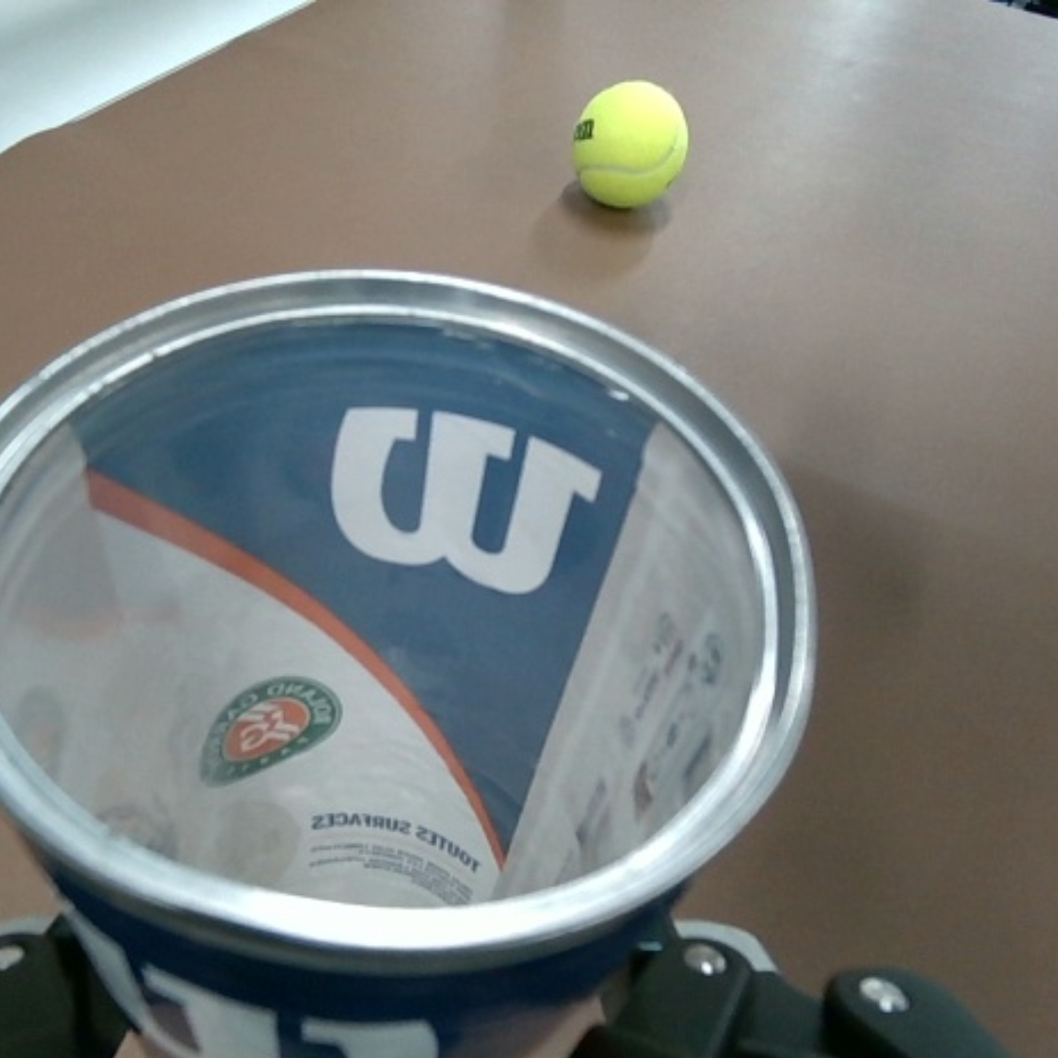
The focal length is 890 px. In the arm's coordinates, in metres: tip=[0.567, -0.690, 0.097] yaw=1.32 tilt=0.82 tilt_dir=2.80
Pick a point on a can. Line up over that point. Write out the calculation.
Can: at (364, 606)
Going straight down, the gripper lands at: (367, 1027)
Error right in the picture: about -0.004 m
Error up in the picture: about 0.037 m
Picture right, in the arm's axes = (cos(yaw), sin(yaw)) = (cos(1.32), sin(1.32)) = (0.248, 0.969)
Picture up, in the arm's axes = (-sin(yaw), cos(yaw)) = (-0.969, 0.248)
Move = error right * picture right + error up * picture up = -0.004 * (0.248, 0.969) + 0.037 * (-0.969, 0.248) = (-0.037, 0.005) m
Target = tip + move = (0.567, -0.690) + (-0.037, 0.005) = (0.530, -0.685) m
Length of the move = sqrt((-0.037)^2 + 0.005^2) = 0.037 m
Lined up to begin with (within 0.02 m)? 0.037 >= 0.02, so no
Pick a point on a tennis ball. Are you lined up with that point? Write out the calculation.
Tennis ball: at (634, 135)
Going straight down, the gripper lands at: (367, 1027)
Error right in the picture: about 0.130 m
Error up in the picture: about 0.429 m
Picture right, in the arm's axes = (cos(yaw), sin(yaw)) = (cos(1.32), sin(1.32)) = (0.248, 0.969)
Picture up, in the arm's axes = (-sin(yaw), cos(yaw)) = (-0.969, 0.248)
Move = error right * picture right + error up * picture up = 0.130 * (0.248, 0.969) + 0.429 * (-0.969, 0.248) = (-0.383, 0.232) m
Target = tip + move = (0.567, -0.690) + (-0.383, 0.232) = (0.184, -0.458) m
Length of the move = sqrt((-0.383)^2 + 0.232^2) = 0.448 m
Lined up (within 0.02 m)? 0.448 >= 0.02, so no
